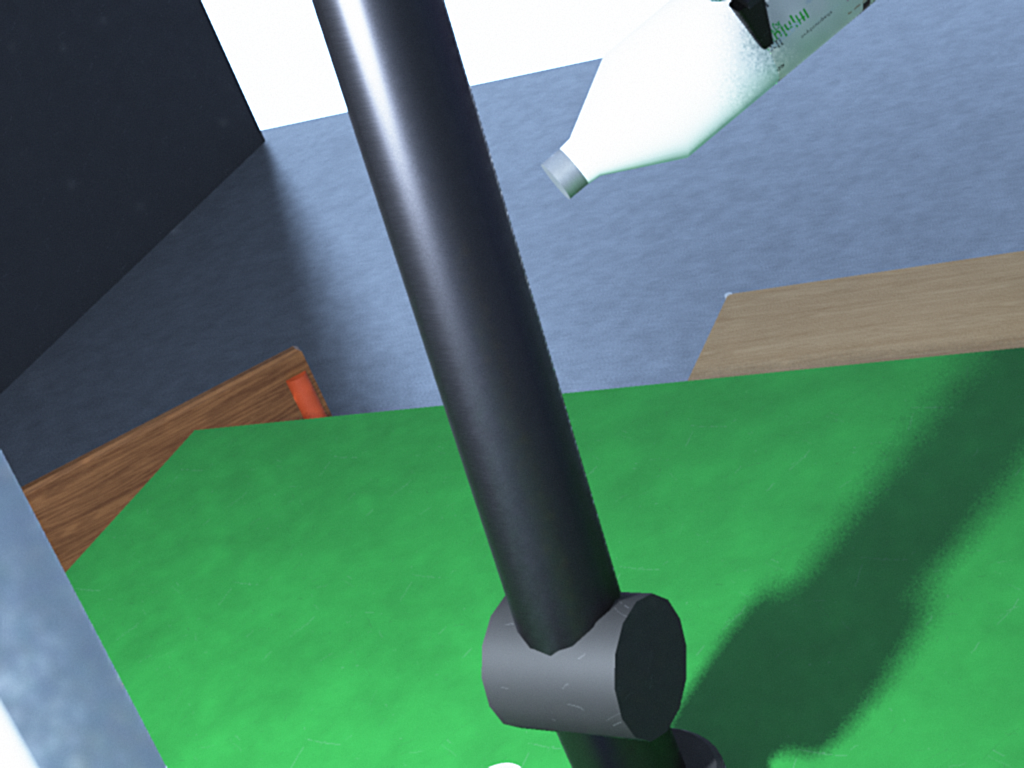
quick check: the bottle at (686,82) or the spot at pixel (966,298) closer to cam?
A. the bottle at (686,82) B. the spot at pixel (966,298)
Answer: A
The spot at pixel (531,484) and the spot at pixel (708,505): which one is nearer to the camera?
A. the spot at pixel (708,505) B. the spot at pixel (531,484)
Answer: B
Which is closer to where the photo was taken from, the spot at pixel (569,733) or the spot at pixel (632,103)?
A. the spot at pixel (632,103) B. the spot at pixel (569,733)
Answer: B
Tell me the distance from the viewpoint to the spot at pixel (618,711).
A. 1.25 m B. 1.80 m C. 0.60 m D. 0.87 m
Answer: D
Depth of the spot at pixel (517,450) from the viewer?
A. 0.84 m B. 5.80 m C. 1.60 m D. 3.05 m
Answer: A
